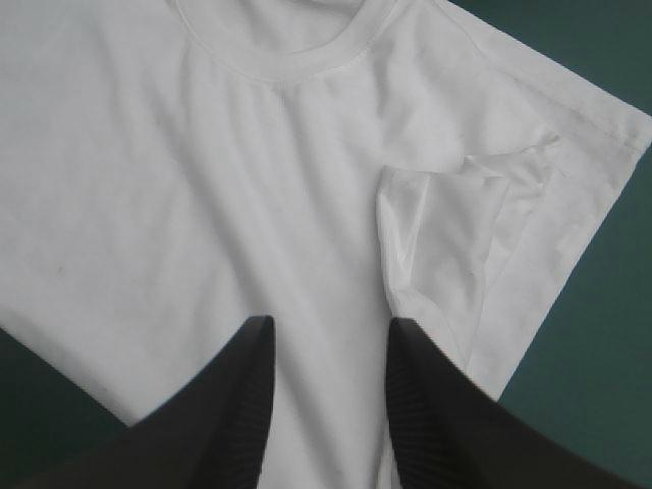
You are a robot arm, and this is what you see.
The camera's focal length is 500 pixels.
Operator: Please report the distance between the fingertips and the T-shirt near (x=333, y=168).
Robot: 21.1 centimeters
